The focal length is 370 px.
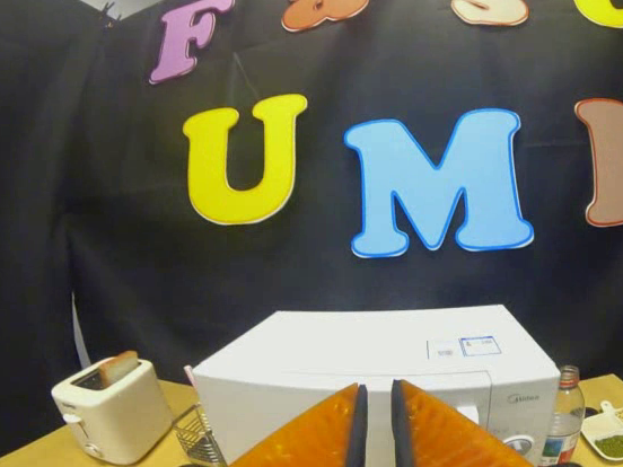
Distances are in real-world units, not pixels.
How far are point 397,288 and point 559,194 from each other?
374mm

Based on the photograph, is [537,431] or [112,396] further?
[112,396]

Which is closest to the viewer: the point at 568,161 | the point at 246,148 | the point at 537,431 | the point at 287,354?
the point at 537,431

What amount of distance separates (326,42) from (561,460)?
97.2 centimetres

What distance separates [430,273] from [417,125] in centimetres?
32.3

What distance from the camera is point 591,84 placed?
54.0 centimetres

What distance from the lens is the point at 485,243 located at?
24.14 inches

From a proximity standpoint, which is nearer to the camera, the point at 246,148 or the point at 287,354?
the point at 287,354

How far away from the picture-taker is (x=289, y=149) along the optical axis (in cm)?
73.7

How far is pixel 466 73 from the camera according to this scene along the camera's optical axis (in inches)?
24.51

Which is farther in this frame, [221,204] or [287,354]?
[221,204]

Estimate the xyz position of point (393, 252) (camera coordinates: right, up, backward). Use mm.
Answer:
(150, -39, -668)

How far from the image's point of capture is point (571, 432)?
295 millimetres

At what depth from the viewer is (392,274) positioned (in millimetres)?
673

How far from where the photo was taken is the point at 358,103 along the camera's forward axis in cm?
69.3

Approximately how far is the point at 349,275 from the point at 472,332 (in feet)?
1.00

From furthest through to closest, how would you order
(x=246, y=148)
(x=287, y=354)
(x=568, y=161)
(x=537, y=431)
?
(x=246, y=148) > (x=568, y=161) > (x=287, y=354) > (x=537, y=431)

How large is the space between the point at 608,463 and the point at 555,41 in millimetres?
930

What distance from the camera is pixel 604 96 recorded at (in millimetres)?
534

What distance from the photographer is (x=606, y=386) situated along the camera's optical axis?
1.674 feet

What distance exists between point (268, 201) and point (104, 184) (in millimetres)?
501

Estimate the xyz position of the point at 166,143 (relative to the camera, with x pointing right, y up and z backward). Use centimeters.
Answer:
(-36.2, 24.6, -83.4)

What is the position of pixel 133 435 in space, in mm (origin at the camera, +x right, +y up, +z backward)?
(-318, -374, -473)
